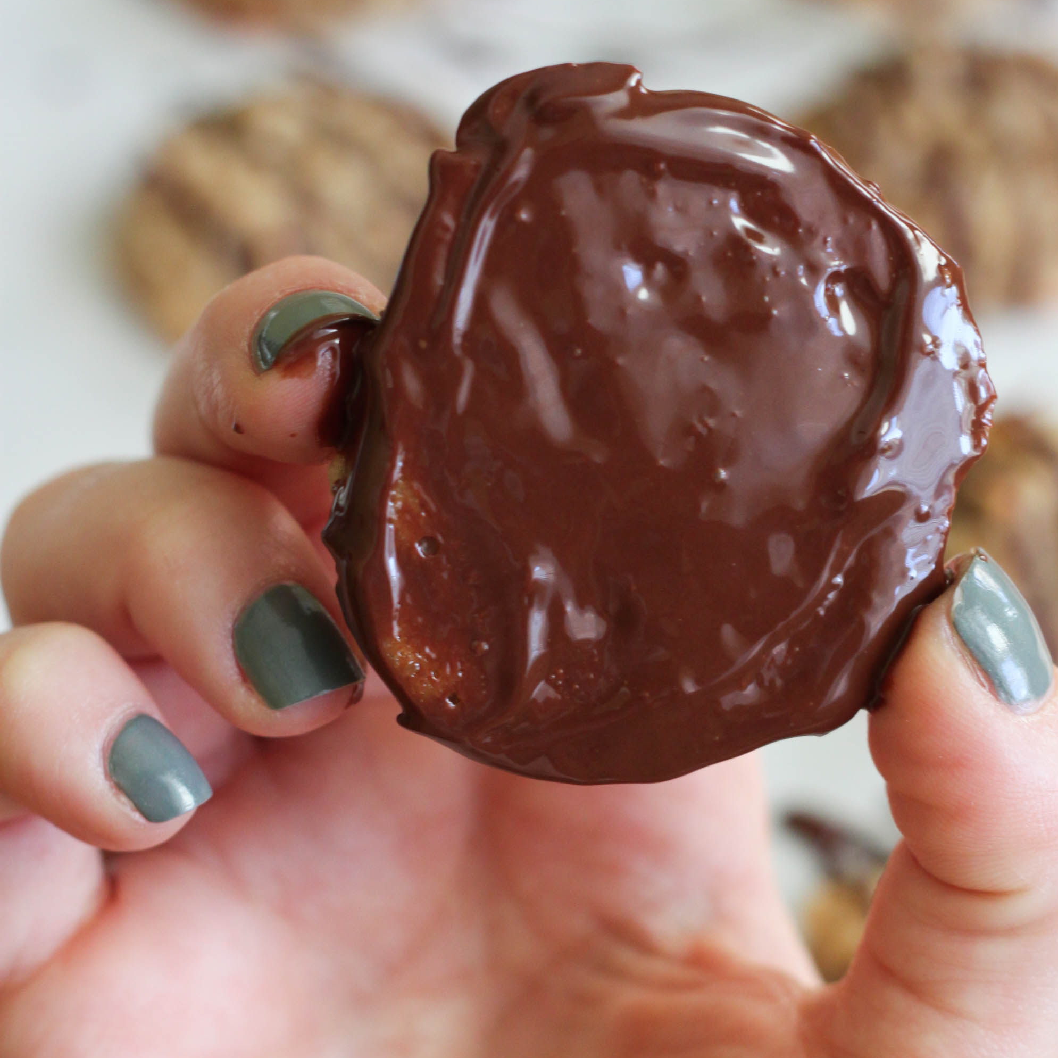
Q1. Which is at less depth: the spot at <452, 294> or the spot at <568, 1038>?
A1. The spot at <452, 294>.

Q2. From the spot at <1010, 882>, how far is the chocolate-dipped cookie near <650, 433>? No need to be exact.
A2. 0.05 m.

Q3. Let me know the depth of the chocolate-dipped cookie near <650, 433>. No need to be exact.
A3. 0.19 m.

